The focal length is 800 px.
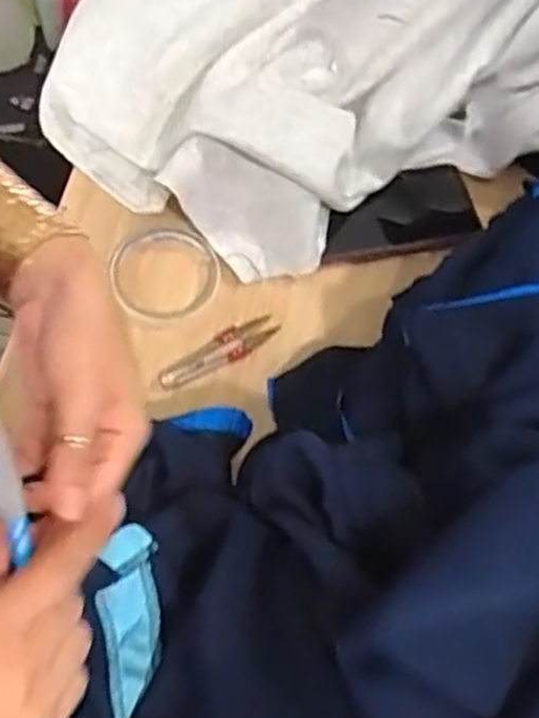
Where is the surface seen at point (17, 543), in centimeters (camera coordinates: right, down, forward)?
(-10.8, 7.9, 34.1)

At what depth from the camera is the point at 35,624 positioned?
0.32m

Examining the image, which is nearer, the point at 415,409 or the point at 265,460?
the point at 265,460

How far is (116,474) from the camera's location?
377 mm

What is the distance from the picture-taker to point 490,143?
0.70 meters

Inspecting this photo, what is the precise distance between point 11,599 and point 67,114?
1.617 ft

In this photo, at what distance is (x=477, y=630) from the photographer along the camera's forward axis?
13.57 inches

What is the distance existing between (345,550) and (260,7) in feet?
1.40

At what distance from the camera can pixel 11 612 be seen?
1.043 ft

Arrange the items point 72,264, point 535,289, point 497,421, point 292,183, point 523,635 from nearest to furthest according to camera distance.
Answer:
1. point 523,635
2. point 72,264
3. point 497,421
4. point 535,289
5. point 292,183

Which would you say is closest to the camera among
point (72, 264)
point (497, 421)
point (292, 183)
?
point (72, 264)

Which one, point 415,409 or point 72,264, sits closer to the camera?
point 72,264

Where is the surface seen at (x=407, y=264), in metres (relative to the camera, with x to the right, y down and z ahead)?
(0.113, -0.078, 0.668)

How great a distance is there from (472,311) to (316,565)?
0.585 ft

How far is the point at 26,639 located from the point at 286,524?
149mm

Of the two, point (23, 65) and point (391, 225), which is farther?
point (23, 65)

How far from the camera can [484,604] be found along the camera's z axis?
13.68 inches

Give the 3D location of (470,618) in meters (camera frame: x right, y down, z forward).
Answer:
(0.084, 0.109, 0.346)

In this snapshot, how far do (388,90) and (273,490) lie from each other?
0.37 meters

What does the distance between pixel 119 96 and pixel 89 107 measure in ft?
0.10

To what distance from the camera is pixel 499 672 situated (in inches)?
13.41

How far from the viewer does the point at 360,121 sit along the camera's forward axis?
2.128ft

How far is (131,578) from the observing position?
45.0 cm
